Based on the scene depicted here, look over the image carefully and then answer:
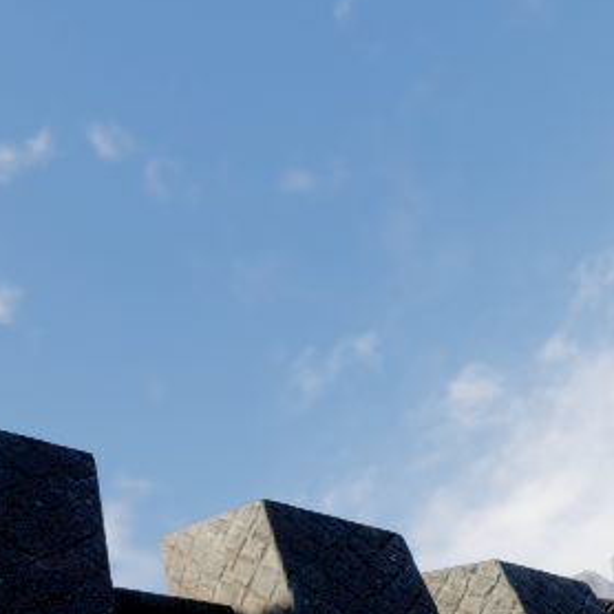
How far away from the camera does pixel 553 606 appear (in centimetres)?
585

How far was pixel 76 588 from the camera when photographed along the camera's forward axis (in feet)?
9.76

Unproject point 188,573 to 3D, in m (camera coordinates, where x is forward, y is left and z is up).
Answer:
(4.77, 0.84, -1.97)

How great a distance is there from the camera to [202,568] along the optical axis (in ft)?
15.3

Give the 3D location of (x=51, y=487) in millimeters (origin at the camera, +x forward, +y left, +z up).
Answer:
(3375, 1310, -954)

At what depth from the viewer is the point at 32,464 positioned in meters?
3.41

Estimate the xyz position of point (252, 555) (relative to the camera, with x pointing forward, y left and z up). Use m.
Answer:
(4.31, 0.34, -1.64)

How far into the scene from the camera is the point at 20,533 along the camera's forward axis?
119 inches

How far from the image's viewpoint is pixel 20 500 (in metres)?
3.18

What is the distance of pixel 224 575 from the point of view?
175 inches

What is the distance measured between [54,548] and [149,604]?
1025 mm

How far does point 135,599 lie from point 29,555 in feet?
3.49

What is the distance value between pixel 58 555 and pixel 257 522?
161cm

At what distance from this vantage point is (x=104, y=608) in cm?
299

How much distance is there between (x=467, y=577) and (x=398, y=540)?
1.29 metres

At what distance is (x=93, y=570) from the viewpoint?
10.2 feet

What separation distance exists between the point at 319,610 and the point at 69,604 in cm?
163
